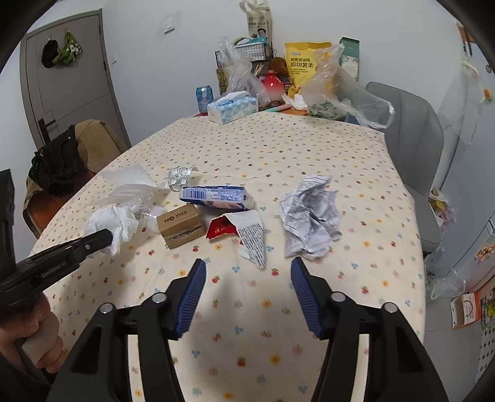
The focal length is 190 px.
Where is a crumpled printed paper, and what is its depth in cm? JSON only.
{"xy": [309, 216], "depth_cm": 16.3}
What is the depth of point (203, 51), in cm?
79.2
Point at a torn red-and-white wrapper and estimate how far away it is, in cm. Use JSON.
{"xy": [244, 231], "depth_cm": 17.1}
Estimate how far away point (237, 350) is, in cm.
12.0
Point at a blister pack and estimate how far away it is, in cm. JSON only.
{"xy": [179, 177], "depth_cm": 26.2}
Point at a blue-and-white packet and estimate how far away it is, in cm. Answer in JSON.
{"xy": [217, 195], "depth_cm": 18.8}
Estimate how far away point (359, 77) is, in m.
0.628
